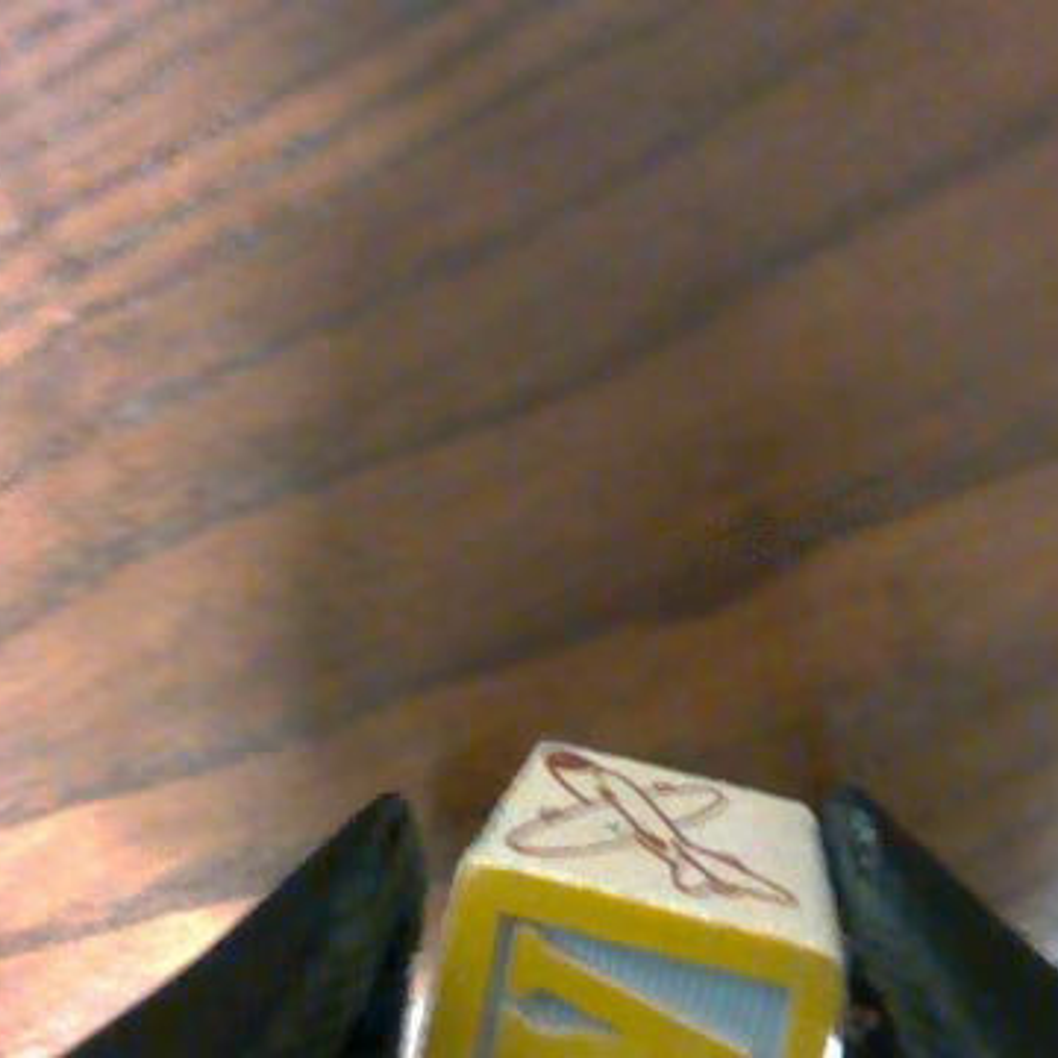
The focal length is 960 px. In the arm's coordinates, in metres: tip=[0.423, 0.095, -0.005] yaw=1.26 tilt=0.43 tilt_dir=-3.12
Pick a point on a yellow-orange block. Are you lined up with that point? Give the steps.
Yellow-orange block: at (642, 936)
Where the gripper would land: (600, 875)
Gap right in the picture ≈ 0.007 m
Gap up in the picture ≈ 0.004 m
Picture right, in the arm's axes = (cos(yaw), sin(yaw)) = (cos(1.26), sin(1.26)) = (0.306, 0.952)
Picture up, in the arm's axes = (-sin(yaw), cos(yaw)) = (-0.952, 0.306)
Move = gap right × picture right + gap up × picture up = 0.007 × (0.306, 0.952) + 0.004 × (-0.952, 0.306) = (-0.002, 0.008) m
Goal = tip + move = (0.423, 0.095) + (-0.002, 0.008) = (0.421, 0.103) m
Length of the move = √((-0.002)² + 0.008²) = 0.008 m
Lined up (within 0.02 m)? 0.008 < 0.02, so yes
